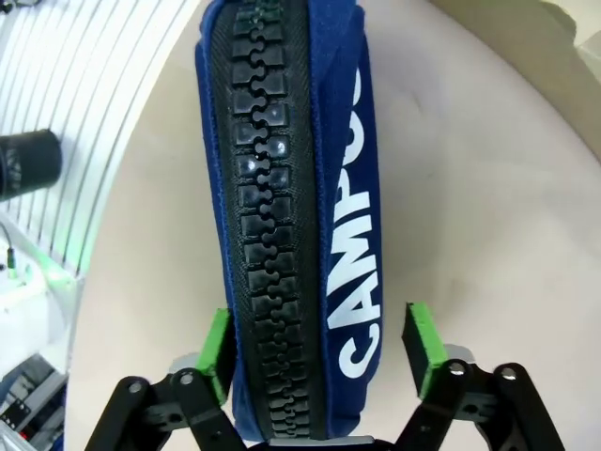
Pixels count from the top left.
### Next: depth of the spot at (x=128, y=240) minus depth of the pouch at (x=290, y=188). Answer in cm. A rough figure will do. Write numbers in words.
twelve centimetres

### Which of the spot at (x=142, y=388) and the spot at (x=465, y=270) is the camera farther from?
the spot at (x=465, y=270)

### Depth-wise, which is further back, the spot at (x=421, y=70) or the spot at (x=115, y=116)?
the spot at (x=115, y=116)

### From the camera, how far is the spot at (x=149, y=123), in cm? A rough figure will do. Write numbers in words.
eighteen centimetres

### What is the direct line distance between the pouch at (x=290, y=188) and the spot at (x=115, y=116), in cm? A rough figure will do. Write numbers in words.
thirty-four centimetres

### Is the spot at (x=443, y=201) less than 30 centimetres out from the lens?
yes

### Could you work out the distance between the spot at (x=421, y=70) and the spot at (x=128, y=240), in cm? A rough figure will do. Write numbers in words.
twenty centimetres

